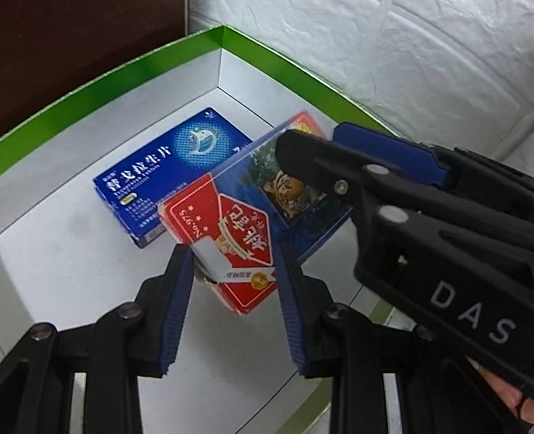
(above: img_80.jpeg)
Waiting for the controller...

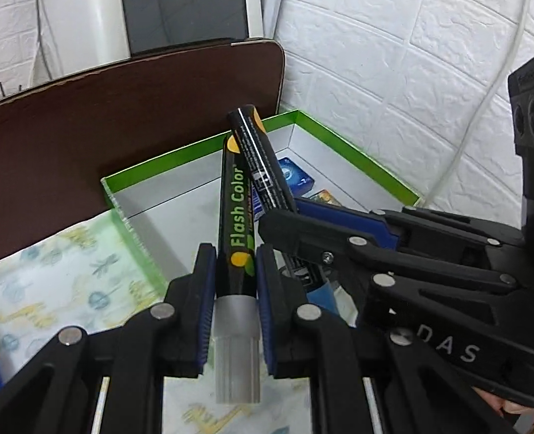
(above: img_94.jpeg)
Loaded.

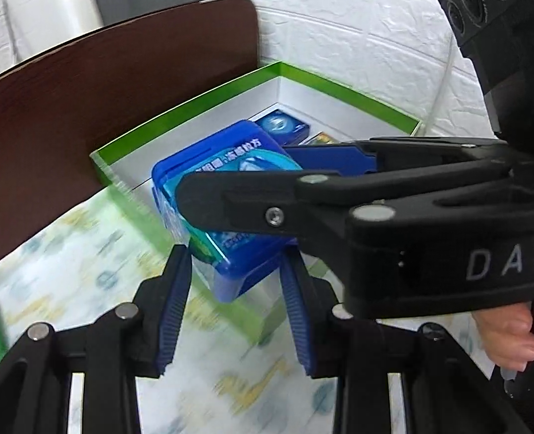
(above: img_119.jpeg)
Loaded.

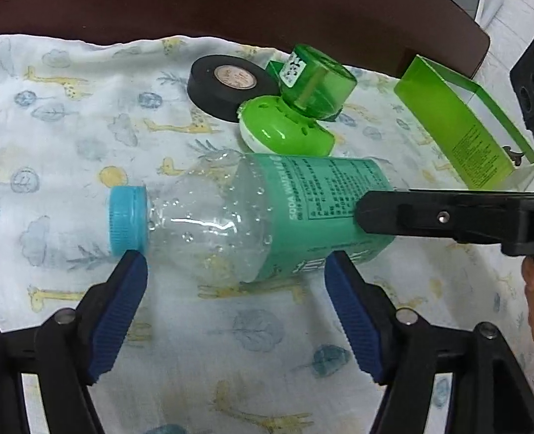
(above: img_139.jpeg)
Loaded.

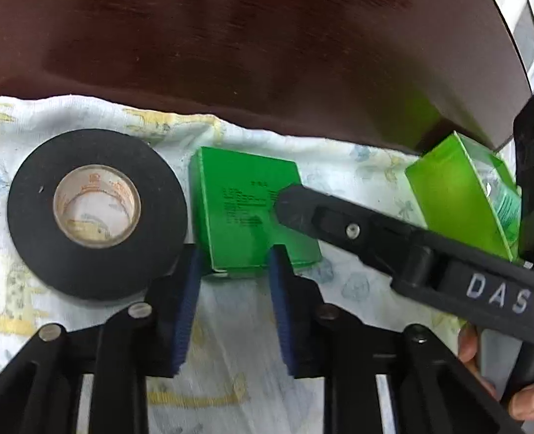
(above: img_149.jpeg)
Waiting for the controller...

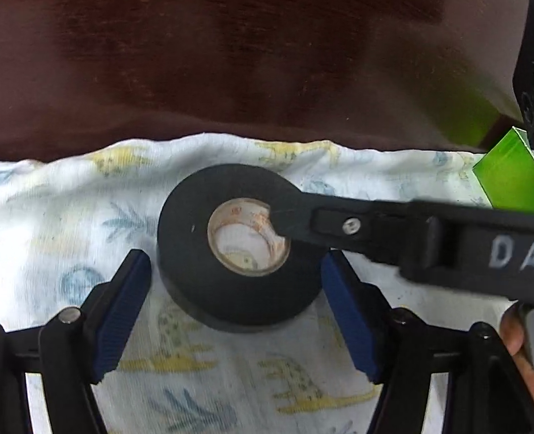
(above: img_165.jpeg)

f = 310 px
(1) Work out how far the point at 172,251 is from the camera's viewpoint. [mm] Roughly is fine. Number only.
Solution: 110
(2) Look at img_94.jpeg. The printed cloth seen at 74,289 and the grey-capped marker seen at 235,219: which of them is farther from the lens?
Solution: printed cloth
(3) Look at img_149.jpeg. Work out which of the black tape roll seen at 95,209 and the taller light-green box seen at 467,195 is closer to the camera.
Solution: black tape roll
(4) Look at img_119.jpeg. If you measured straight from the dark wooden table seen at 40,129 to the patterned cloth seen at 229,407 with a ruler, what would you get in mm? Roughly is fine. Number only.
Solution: 257
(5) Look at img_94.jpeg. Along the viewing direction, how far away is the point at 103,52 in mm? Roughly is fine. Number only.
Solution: 219
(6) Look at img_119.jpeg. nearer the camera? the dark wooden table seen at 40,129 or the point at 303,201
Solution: point at 303,201
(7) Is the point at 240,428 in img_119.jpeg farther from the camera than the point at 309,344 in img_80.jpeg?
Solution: yes
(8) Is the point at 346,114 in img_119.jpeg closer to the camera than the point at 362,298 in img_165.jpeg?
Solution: no
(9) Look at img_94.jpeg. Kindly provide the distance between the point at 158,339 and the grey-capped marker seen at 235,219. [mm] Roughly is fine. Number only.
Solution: 67
